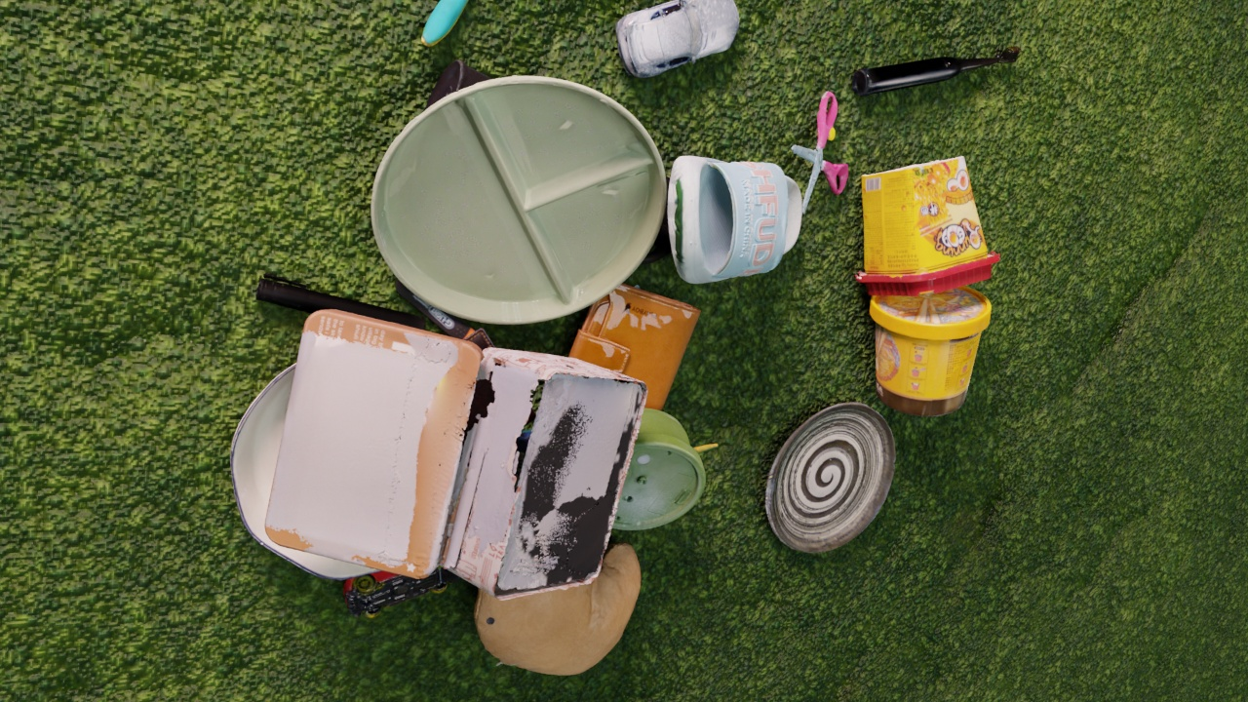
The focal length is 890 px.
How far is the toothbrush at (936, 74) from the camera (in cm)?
91.0
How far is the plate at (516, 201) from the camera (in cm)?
70.1
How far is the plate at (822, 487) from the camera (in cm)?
99.5
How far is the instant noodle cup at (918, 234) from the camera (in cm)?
90.6
